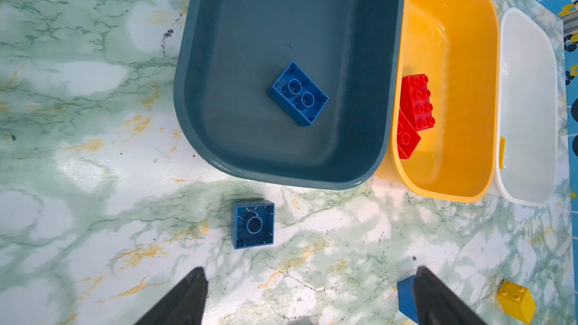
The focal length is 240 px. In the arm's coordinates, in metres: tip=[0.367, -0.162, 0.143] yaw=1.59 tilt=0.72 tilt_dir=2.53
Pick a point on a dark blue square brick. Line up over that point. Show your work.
Dark blue square brick: pixel (253, 223)
Spot straight below the gripper: (242, 222)
Offset right in the image: about 0.010 m
Offset up in the image: about -0.002 m
Image right, in the arm's axes = (cos(yaw), sin(yaw)) = (cos(1.59), sin(1.59)) = (-0.019, 1.000)
Image up, in the arm's axes = (-sin(yaw), cos(yaw)) = (-1.000, -0.019)
Move = offset right * image right + offset up * image up = 0.010 * (-0.019, 1.000) + (-0.002) * (-1.000, -0.019) = (0.002, 0.010) m
Goal = tip + move = (0.367, -0.162) + (0.002, 0.010) = (0.369, -0.152) m
Length of the move = sqrt(0.002^2 + 0.010^2) = 0.010 m
Lined up before moving (within 0.02 m)? 0.010 < 0.02, so yes
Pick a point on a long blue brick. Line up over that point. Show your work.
Long blue brick: pixel (298, 93)
Spot straight below the gripper: (242, 222)
Offset right in the image: about 0.045 m
Offset up in the image: about 0.104 m
Image right, in the arm's axes = (cos(yaw), sin(yaw)) = (cos(1.59), sin(1.59)) = (-0.019, 1.000)
Image up, in the arm's axes = (-sin(yaw), cos(yaw)) = (-1.000, -0.019)
Move = offset right * image right + offset up * image up = 0.045 * (-0.019, 1.000) + 0.104 * (-1.000, -0.019) = (-0.105, 0.043) m
Goal = tip + move = (0.367, -0.162) + (-0.105, 0.043) = (0.262, -0.119) m
Length of the move = sqrt((-0.105)^2 + 0.043^2) = 0.113 m
Lined up before moving (within 0.02 m)? 0.113 >= 0.02, so no
